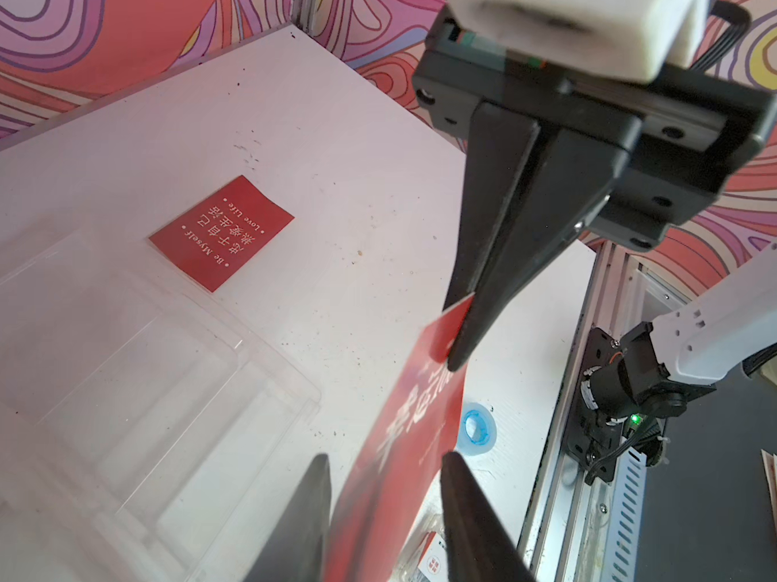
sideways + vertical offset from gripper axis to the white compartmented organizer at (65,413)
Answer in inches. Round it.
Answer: 11 inches to the left and 7 inches down.
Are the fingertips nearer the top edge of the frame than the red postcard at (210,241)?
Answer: No.
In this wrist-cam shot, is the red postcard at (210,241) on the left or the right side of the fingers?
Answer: Left.
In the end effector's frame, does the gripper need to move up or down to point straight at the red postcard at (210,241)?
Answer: Down.
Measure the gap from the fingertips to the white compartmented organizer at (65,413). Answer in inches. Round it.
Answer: 15 inches.
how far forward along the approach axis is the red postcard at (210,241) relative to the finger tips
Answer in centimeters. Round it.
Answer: 36 centimeters.
